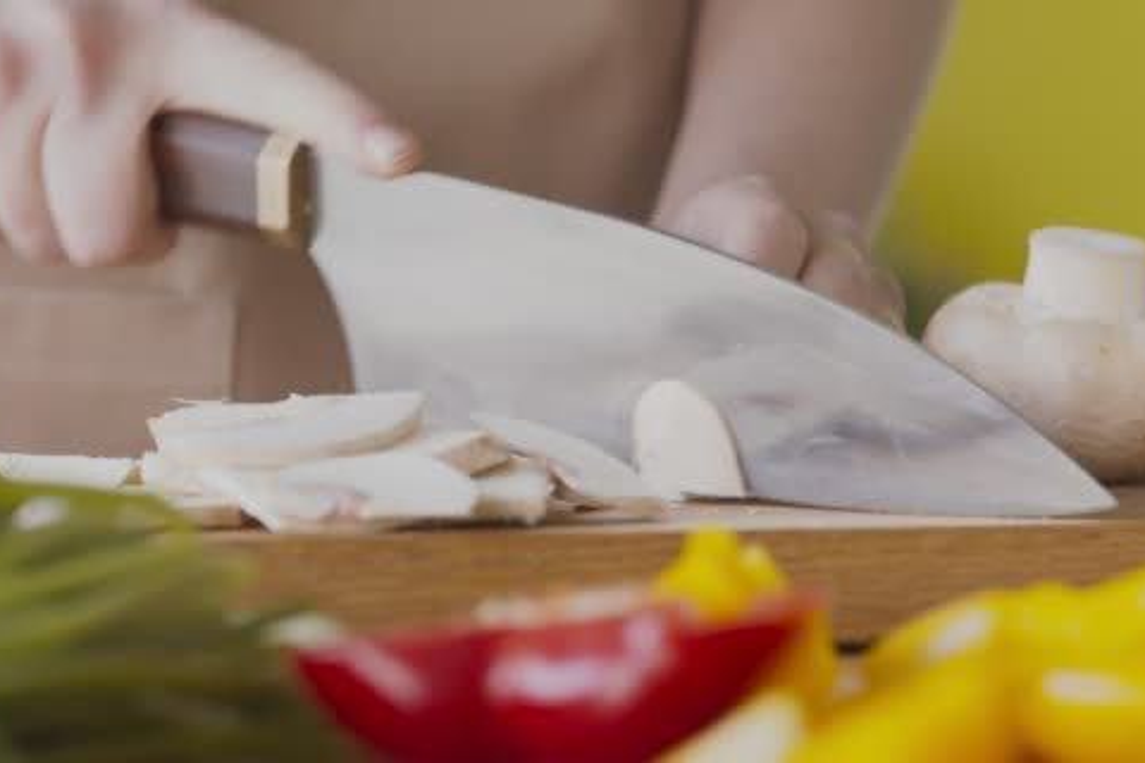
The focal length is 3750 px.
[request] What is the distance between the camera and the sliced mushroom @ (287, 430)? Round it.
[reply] 32 in
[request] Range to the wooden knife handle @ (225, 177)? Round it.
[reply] 36 in
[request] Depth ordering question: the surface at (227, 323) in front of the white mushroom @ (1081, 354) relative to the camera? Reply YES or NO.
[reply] NO
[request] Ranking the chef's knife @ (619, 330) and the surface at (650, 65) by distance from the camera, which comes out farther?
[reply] The surface at (650, 65)
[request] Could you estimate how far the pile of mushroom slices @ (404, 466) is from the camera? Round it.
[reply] 31 in
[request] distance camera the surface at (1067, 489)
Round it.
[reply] 32 in
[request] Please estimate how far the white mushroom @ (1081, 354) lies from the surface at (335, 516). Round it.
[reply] 8 in
